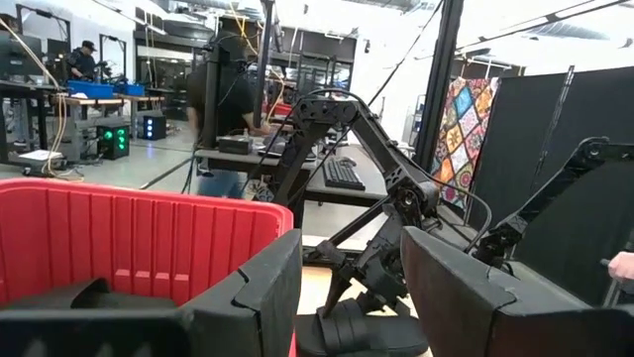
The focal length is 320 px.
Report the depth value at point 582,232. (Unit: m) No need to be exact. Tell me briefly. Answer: About 2.3 meters from the camera.
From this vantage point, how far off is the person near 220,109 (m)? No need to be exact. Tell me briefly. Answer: Around 1.2 meters.
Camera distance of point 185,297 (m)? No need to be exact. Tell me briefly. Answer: It's roughly 0.5 meters from the lens.
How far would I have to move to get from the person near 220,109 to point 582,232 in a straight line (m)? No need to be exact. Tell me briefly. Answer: Roughly 2.6 meters in a straight line.
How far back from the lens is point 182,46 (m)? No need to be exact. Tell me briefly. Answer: Looks like 5.2 meters.
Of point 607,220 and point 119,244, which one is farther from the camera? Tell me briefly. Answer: Point 607,220.
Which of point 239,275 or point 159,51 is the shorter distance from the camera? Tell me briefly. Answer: Point 239,275.
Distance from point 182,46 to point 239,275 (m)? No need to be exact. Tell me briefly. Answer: About 6.0 meters apart.
